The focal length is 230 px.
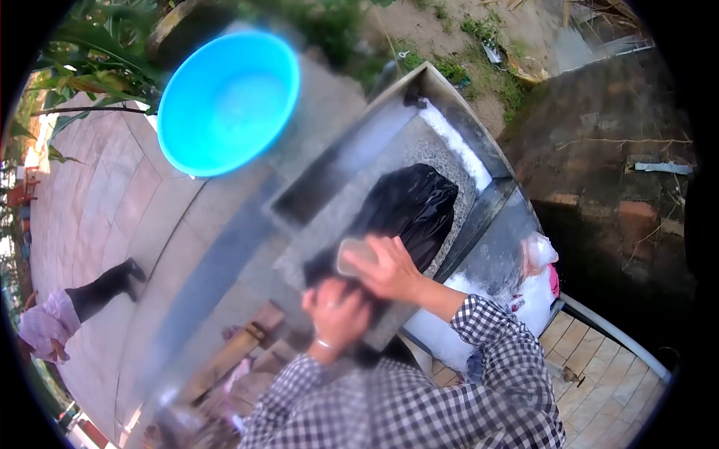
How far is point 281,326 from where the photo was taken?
3.989 ft

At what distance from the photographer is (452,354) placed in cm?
53.3

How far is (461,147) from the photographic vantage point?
584 millimetres

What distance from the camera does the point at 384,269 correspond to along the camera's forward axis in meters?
0.392

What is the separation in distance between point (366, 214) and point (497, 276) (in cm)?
43.5

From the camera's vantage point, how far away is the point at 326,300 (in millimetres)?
393

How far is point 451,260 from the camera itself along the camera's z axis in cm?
53.6

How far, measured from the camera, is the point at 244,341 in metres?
1.151

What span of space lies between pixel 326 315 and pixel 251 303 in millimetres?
983

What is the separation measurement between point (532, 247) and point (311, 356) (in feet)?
2.229

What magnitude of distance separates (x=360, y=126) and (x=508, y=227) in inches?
19.50

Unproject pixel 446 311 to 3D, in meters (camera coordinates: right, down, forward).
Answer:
(0.168, 0.154, 0.361)

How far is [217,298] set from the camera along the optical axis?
3.876 feet

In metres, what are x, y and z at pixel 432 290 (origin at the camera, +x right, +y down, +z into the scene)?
(0.144, 0.115, 0.374)

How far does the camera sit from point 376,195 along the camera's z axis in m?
0.477

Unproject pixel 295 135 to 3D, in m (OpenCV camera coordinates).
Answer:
(-0.144, -0.233, 0.564)

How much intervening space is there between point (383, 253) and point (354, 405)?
253 mm
